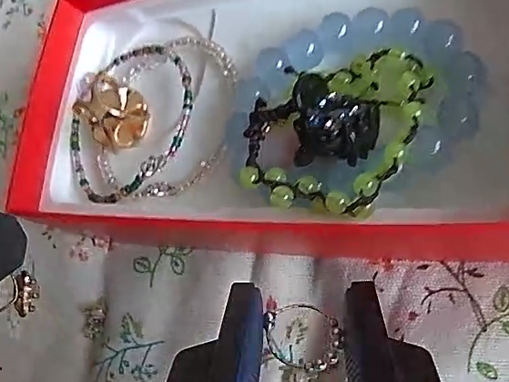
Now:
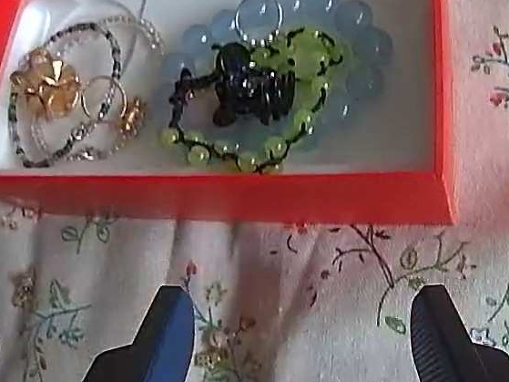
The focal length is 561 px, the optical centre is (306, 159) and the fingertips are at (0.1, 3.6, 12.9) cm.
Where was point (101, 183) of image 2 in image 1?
[174, 221]
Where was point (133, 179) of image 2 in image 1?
[207, 220]
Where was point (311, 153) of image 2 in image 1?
[402, 194]
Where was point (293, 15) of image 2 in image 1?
[376, 37]
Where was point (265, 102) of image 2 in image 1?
[350, 142]
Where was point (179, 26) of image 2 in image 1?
[252, 50]
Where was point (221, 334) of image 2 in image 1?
[301, 374]
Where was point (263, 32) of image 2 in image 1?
[344, 56]
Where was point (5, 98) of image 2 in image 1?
[69, 126]
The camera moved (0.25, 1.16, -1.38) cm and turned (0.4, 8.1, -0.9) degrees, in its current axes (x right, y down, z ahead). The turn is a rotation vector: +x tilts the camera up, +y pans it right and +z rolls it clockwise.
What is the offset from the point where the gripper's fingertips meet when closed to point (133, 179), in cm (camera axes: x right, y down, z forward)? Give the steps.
Same point in image 1: (207, 220)
Lens distortion: small
With the camera's turn undone = (207, 220) rotated by (-0.4, -8.1, 0.9) degrees = (121, 224)
Parallax in y = 224 - 179 = 45 px
Pixels from centre = 224 - 159 = 65 px
Depth = (focal length * move down - pixels from centre * move ahead) / parallax = (561 * 1.16 - 65 * (-1.38)) / 45 = (650.76 - (-89.7)) / 45 = 740.46 / 45 = 16.5 cm
Right of the camera ~ -5.3 cm
Down from the camera ~ 0.6 cm
From the fingertips = (right, down, depth) - fingertips = (-5.3, 0.6, 16.5) - (0.1, 3.6, 12.9) = (-5.4, -3.0, 3.6) cm
Between the fingers? no
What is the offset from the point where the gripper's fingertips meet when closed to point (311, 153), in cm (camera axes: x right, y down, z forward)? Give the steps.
Same point in image 1: (402, 194)
Lens distortion: small
With the camera's turn undone = (402, 194) rotated by (-0.4, -8.1, 0.9) degrees = (321, 198)
Parallax in y = 198 - 153 = 45 px
Pixels from centre = 198 - 159 = 39 px
Depth = (focal length * move down - pixels from centre * move ahead) / parallax = (561 * 1.16 - 39 * (-1.38)) / 45 = (650.76 - (-53.82)) / 45 = 704.58 / 45 = 15.7 cm
Right of the camera = (x - centre x) * depth / focal length = (311 - 306) * 15.7 / 561 = 0.1 cm
Down from the camera = (y - centre y) * depth / focal length = (153 - 159) * 15.7 / 561 = -0.2 cm
From the fingertips = (right, down, depth) - fingertips = (0.1, -0.2, 15.7) - (0.1, 3.6, 12.9) = (0.0, -3.8, 2.8) cm
Between the fingers? no
